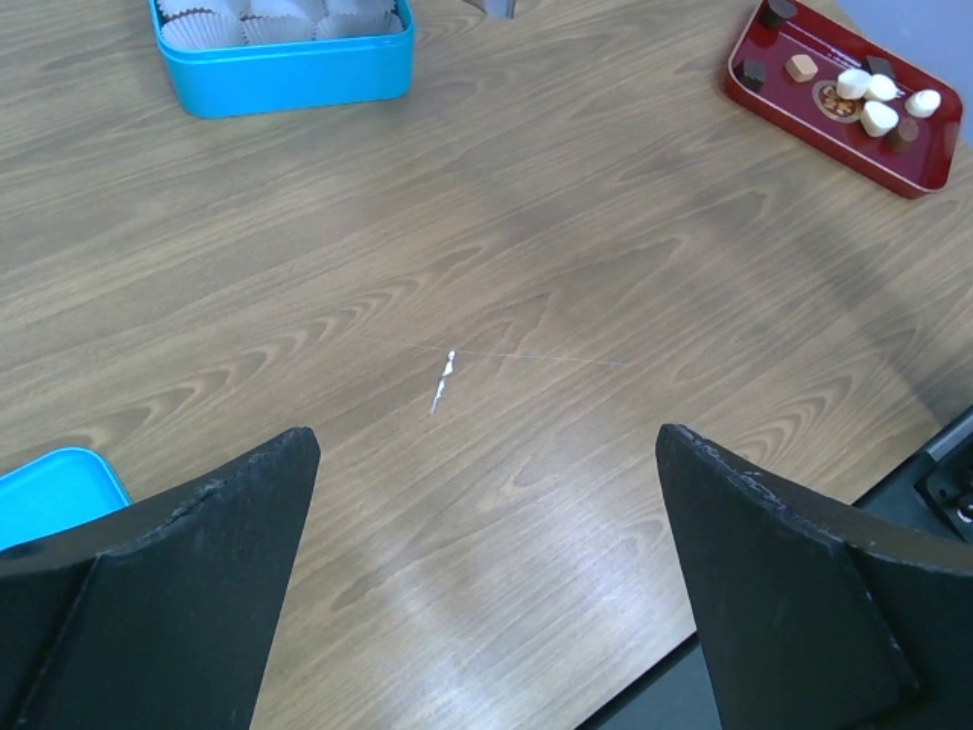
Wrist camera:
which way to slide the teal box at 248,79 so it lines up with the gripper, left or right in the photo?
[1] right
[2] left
1
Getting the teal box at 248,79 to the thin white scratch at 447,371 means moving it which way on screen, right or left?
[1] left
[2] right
2
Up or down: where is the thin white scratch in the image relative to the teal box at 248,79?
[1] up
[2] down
2
